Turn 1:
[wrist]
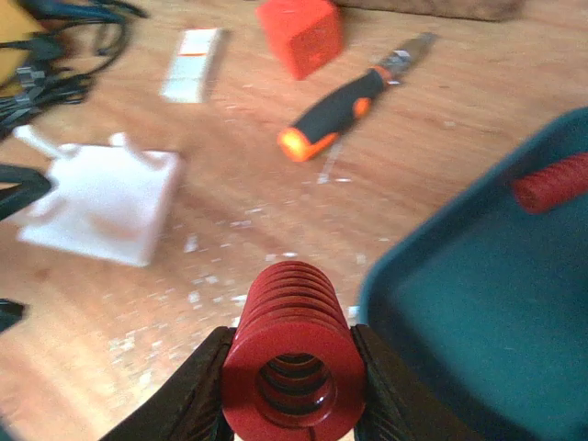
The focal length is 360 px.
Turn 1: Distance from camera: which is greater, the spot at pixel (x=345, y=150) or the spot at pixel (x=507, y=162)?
The spot at pixel (x=345, y=150).
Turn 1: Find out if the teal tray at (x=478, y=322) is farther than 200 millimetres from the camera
Yes.
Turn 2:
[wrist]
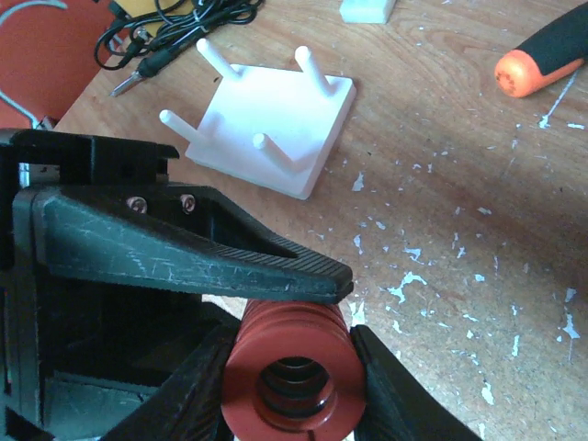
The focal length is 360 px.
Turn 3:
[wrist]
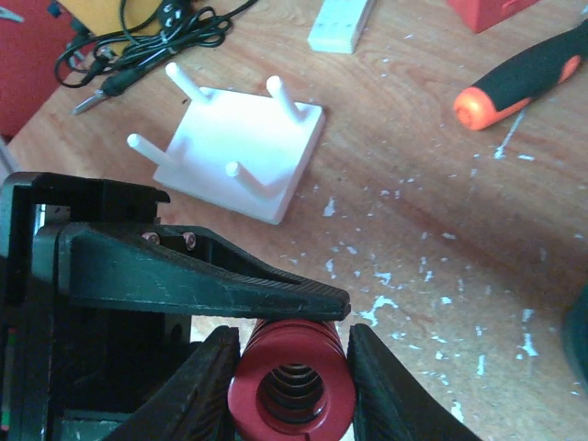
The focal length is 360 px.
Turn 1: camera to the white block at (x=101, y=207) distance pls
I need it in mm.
374 millimetres.
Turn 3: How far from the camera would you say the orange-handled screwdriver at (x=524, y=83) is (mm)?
258 millimetres.
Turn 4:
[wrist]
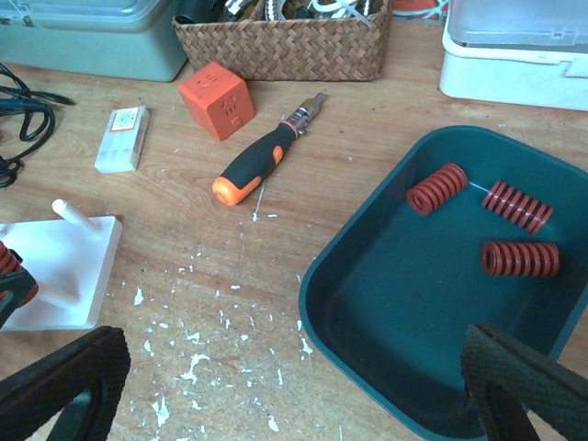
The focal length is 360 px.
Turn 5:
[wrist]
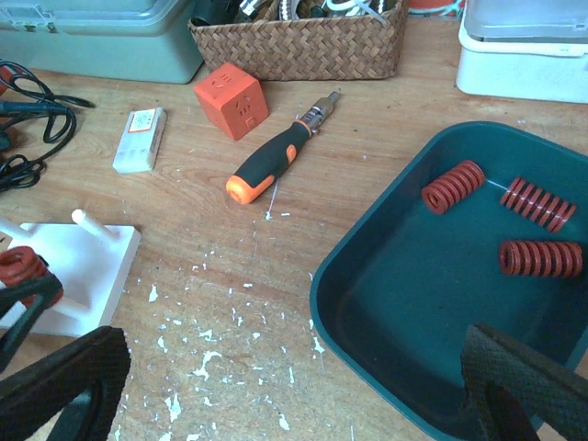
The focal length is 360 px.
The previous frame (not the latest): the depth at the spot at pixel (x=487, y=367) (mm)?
82 millimetres.
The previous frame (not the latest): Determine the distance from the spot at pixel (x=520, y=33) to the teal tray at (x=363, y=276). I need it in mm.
276 millimetres.
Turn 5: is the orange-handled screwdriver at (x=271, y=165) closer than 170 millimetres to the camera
No.
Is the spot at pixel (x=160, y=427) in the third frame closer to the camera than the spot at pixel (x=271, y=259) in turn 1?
Yes.
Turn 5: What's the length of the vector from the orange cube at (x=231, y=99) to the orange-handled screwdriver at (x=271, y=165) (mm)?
94 millimetres.
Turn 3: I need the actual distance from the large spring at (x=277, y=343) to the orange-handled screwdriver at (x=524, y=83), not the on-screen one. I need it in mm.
278 millimetres.
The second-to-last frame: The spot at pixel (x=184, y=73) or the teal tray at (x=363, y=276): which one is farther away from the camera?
The spot at pixel (x=184, y=73).
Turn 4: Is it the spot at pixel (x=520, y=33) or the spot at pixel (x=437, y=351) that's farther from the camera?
The spot at pixel (x=520, y=33).
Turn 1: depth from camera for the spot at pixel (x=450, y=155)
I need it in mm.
317 millimetres.
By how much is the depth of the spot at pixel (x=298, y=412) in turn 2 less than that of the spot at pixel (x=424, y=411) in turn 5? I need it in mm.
185 millimetres.
